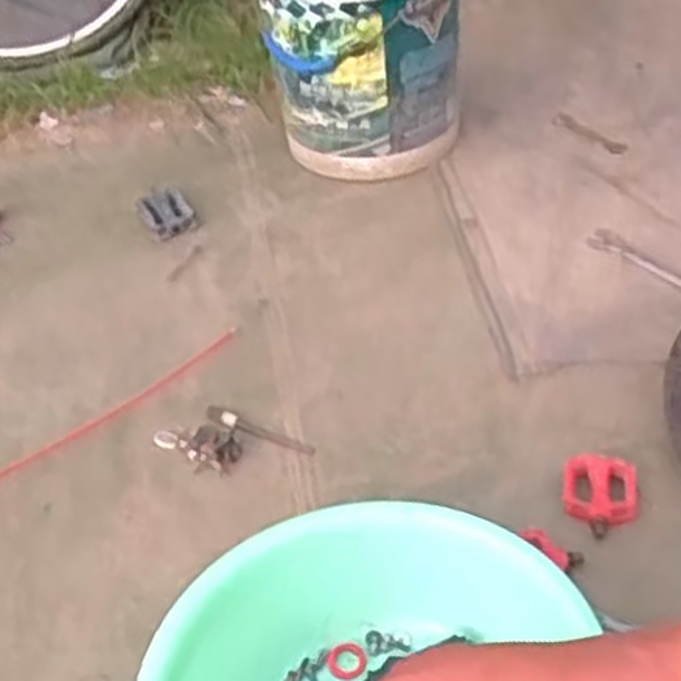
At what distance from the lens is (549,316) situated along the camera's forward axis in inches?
48.87

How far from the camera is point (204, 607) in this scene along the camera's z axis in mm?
808

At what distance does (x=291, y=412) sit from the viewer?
3.752ft

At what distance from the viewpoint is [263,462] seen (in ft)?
3.545

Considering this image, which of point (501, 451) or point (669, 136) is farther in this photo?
point (669, 136)

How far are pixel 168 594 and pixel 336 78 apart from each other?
78.8 centimetres

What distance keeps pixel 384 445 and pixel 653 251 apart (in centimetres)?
49.4

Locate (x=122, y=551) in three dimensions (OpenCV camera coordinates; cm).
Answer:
(-22.0, 21.3, 100.2)

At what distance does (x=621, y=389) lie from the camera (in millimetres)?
1135

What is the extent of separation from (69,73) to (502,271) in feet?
2.936

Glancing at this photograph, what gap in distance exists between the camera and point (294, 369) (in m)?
1.204

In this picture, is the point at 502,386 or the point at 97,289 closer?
the point at 502,386

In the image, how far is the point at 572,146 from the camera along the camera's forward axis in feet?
5.039

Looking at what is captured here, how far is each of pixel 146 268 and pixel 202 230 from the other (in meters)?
0.106

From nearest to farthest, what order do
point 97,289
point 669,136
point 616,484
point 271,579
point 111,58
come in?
point 271,579, point 616,484, point 97,289, point 669,136, point 111,58

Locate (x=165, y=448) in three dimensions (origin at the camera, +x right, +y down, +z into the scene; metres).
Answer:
(-0.192, 0.120, 1.100)

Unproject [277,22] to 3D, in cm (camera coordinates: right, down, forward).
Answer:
(-8.3, -42.7, 141.3)

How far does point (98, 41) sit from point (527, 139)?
0.776 meters

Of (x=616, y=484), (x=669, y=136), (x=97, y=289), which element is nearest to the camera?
(x=616, y=484)

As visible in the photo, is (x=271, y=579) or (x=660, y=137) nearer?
(x=271, y=579)

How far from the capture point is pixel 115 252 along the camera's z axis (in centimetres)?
142.9

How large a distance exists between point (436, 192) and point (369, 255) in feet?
0.665

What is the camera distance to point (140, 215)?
1.484m
